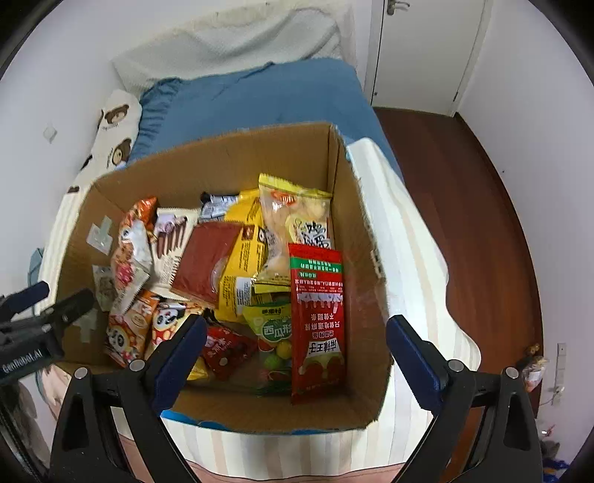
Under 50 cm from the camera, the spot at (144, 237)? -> yep
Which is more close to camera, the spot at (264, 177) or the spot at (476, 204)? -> the spot at (264, 177)
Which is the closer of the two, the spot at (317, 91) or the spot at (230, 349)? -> the spot at (230, 349)
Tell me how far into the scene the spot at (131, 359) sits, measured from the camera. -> 19.5 cm
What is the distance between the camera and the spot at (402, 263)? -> 22.8 cm
